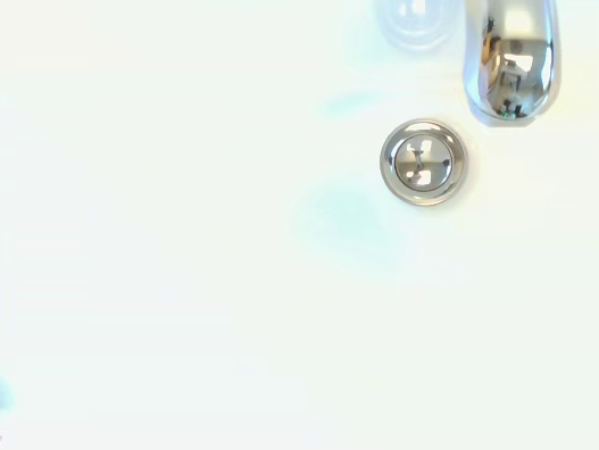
* **camera depth of the drain (centimeters):** 45.9
* **range pixel x=88, y=440 to pixel x=116, y=317 (centimeters):** 8.4
* **camera-to-pixel x=46, y=449 distance (centimeters):** 47.1
